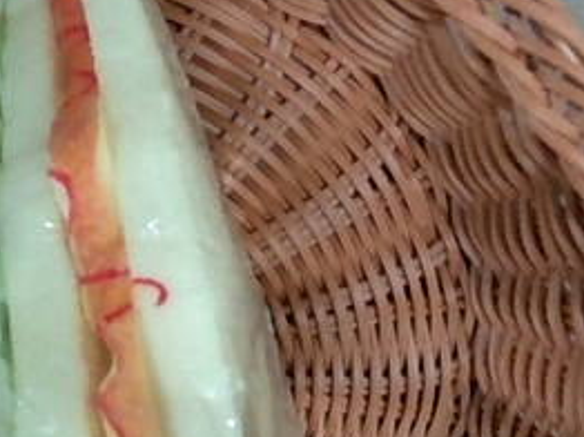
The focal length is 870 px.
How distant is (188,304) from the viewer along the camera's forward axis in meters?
0.136

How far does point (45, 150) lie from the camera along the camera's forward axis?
0.154 m

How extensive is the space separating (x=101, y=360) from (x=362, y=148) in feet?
0.320

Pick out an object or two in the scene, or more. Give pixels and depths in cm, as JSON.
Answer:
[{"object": "sandwich", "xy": [101, 400], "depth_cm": 12.9}, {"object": "basket", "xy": [455, 179], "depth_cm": 20.5}]

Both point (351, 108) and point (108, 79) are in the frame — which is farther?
point (351, 108)

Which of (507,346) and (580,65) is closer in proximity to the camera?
(580,65)

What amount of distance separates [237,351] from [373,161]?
8.6 cm

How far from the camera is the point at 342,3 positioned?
0.610ft

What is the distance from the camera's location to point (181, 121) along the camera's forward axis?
0.520 ft

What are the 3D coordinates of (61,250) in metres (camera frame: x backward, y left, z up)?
(-0.143, 0.039, -0.005)

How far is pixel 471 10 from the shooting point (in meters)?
0.158

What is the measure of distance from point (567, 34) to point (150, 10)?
8.1 centimetres

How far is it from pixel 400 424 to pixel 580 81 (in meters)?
0.108

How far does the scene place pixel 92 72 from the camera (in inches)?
6.27

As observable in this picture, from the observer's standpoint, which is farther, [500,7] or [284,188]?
[284,188]

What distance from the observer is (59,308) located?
13.8cm

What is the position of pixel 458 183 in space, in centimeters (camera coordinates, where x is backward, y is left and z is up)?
(-20.5, -3.8, 0.8)

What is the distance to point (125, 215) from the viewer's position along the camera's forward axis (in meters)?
0.144
